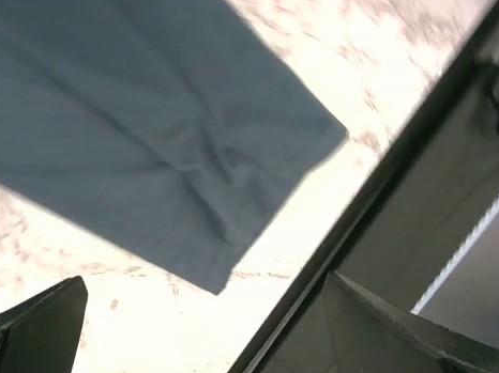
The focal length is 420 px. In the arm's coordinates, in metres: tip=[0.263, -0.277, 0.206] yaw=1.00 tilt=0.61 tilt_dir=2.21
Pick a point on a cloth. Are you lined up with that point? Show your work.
Cloth: pixel (116, 96)
Spot straight below the gripper: (144, 180)
Error right in the image ≈ -0.017 m
Error up in the image ≈ 0.064 m
Image right, in the arm's axes = (cos(yaw), sin(yaw)) = (cos(1.00), sin(1.00)) = (0.540, 0.841)
Image up, in the arm's axes = (-sin(yaw), cos(yaw)) = (-0.841, 0.540)
Move = error right · image right + error up · image up = -0.017 · (0.540, 0.841) + 0.064 · (-0.841, 0.540) = (-0.063, 0.020) m
New position = tip + move = (0.263, -0.277) + (-0.063, 0.020) = (0.200, -0.257) m
Distance to move = √((-0.063)² + 0.020²) = 0.066 m
Lined up (within 0.02 m)? 0.066 ≥ 0.02, so no
